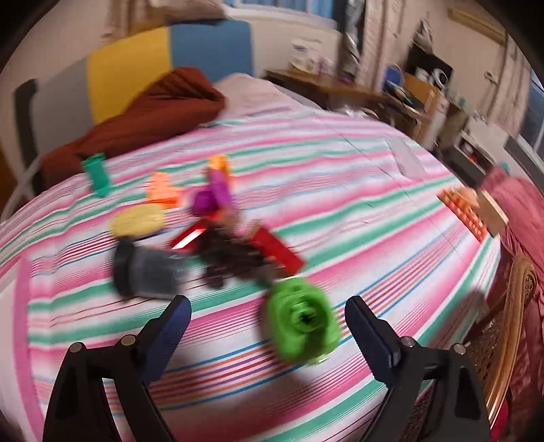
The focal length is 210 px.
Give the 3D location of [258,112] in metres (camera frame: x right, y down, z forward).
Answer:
(-0.024, -0.313, 0.459)

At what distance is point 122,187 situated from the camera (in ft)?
0.882

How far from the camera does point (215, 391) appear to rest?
125 mm

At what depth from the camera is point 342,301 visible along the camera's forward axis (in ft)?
0.593

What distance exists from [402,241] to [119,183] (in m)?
0.435

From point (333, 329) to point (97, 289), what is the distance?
23.0 centimetres

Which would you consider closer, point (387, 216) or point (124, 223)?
point (124, 223)

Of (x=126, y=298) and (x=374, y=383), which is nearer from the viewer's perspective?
(x=374, y=383)

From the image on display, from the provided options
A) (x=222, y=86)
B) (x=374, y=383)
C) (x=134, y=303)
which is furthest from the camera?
(x=222, y=86)

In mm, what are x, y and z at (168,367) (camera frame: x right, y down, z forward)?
(-81, 106, 132)

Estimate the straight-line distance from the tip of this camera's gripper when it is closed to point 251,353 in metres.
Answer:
0.061

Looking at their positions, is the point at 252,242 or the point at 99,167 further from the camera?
the point at 99,167

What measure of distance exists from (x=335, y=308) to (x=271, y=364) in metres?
0.076

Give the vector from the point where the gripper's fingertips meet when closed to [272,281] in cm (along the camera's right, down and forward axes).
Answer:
(0.3, 0.5, 6.1)

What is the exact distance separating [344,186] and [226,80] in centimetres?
77.6

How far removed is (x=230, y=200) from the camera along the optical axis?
9.04 inches

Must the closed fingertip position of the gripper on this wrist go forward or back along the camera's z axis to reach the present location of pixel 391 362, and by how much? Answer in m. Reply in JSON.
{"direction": "back", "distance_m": 0.071}

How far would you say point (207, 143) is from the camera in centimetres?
35.0

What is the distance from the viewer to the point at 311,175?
0.998ft

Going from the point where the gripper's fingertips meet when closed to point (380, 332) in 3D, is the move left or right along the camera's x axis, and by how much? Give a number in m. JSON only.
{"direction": "right", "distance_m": 0.047}

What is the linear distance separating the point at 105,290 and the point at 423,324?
1.102 ft

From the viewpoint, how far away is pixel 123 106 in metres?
0.595

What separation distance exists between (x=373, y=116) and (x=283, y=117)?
2.212 feet

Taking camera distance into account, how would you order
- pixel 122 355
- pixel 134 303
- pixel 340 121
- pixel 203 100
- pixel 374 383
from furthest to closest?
pixel 340 121 → pixel 203 100 → pixel 134 303 → pixel 374 383 → pixel 122 355

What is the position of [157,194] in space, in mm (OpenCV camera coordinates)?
(-138, -53, 232)

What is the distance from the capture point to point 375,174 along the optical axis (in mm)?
325

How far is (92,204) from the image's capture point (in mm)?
242
